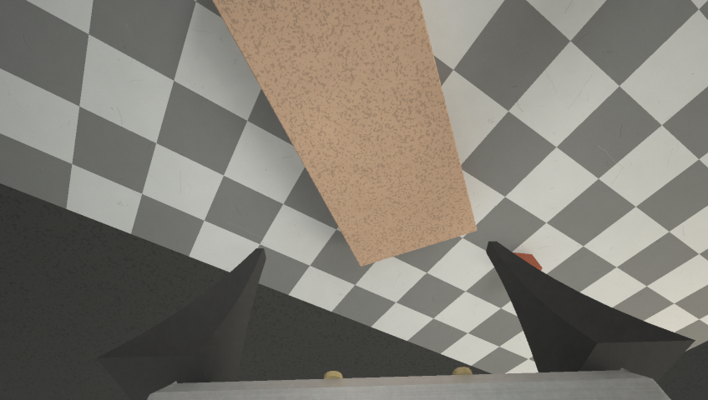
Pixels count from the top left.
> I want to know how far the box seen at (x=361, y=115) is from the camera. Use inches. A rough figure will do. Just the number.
8
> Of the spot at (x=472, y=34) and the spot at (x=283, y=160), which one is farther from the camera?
spot at (x=283, y=160)
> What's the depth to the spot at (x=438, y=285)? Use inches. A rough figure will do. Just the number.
14
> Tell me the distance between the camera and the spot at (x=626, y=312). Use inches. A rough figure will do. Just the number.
15
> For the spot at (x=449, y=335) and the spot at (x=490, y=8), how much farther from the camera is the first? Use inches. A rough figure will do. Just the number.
8
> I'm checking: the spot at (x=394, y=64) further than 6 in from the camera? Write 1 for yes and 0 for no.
1
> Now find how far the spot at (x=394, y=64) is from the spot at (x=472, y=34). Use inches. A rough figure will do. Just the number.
3
